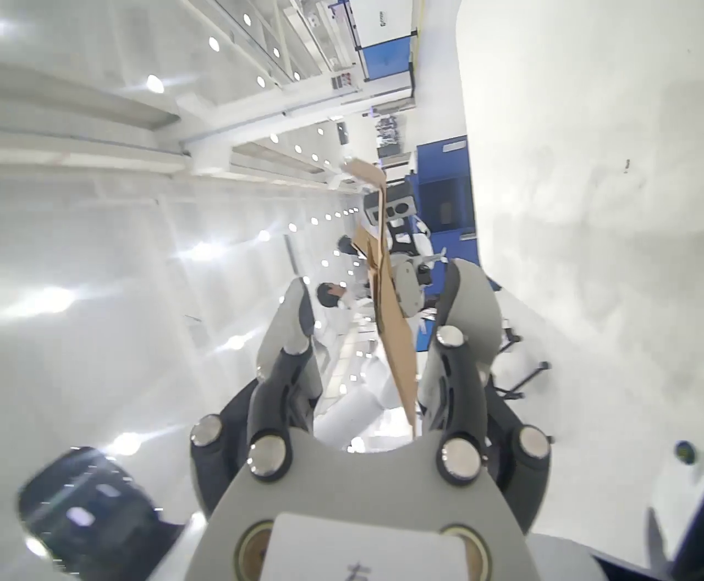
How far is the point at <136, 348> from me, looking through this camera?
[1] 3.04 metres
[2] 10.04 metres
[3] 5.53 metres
1
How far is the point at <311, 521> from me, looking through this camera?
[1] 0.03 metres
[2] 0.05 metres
2
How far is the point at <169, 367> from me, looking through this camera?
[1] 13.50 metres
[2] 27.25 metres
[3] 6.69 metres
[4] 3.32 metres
4
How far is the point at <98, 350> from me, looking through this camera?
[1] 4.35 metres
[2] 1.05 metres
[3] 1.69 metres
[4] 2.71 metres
4
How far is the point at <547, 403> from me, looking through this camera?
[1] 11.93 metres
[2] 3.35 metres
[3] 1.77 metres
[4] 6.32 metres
3
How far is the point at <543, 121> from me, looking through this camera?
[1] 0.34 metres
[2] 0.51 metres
1
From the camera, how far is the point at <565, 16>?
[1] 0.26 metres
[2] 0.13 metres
1
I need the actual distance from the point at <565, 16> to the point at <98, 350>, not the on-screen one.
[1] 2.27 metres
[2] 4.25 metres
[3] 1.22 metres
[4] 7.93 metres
2
